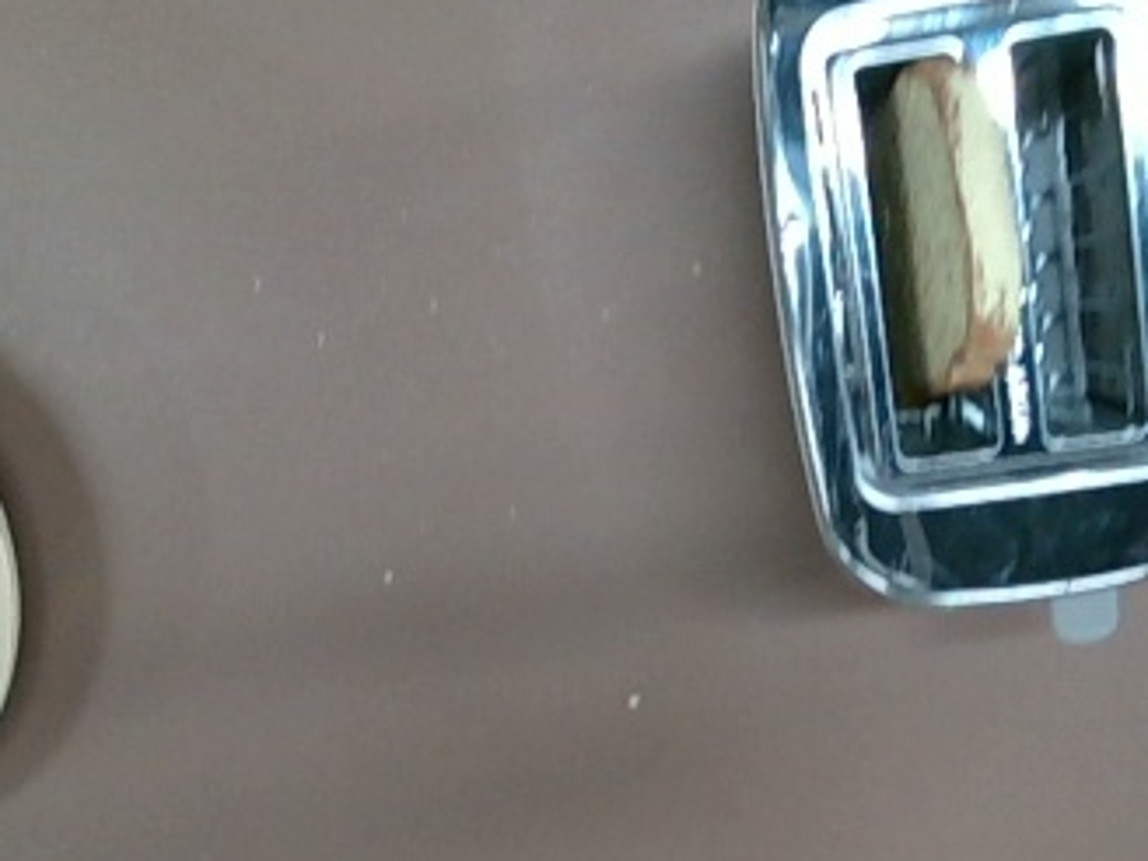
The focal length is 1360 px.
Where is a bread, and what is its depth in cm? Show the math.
Position in the image: (953, 253)
Edges: (936, 57), (964, 388)
Apparent size = √((964 - 936)² + (388 - 57)²) = 332 px
Actual size ≈ 10.8 cm
Distance = focal length × actual size / apparent size = 1360 × 10.8 / 332 = 44.2 cm
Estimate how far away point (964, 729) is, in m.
0.681
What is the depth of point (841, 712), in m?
0.685
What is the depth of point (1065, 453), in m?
0.478
